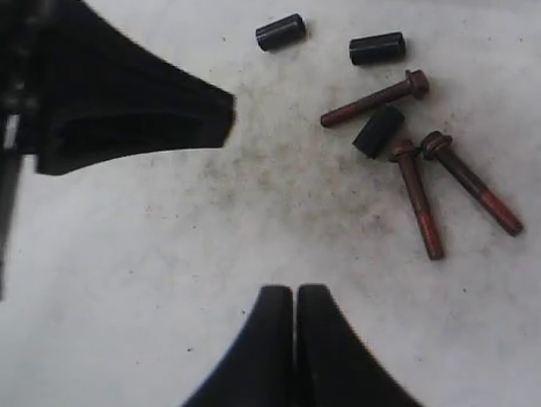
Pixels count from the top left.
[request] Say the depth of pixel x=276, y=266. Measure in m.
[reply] 0.380
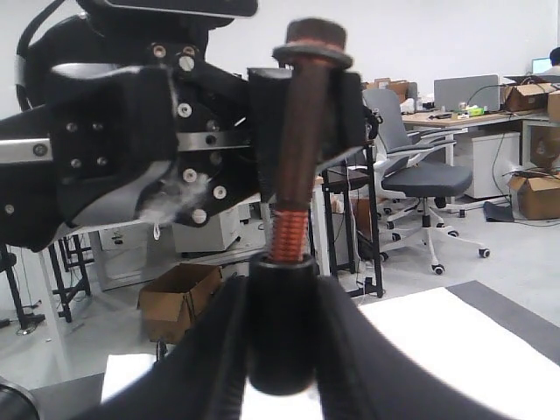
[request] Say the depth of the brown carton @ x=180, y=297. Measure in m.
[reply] 1.947
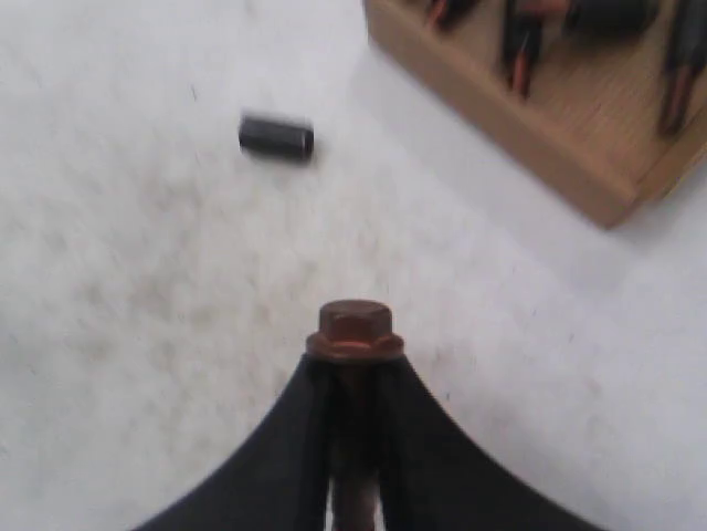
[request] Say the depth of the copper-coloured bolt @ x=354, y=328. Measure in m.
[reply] 0.108
